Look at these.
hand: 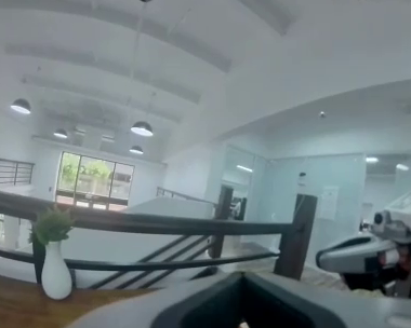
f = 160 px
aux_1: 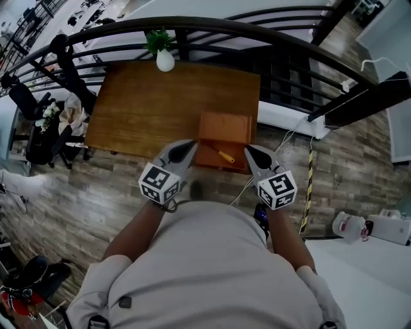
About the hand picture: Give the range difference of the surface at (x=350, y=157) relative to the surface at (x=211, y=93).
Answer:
about -1.60 meters
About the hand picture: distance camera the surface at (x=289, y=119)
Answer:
about 1.89 meters
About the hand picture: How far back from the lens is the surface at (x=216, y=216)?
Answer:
about 2.63 meters
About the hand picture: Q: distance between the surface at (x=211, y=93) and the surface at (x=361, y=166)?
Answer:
about 3.74 meters
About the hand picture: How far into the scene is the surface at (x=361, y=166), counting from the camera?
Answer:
about 2.22 meters
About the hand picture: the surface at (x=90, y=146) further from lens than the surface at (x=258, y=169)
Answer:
yes
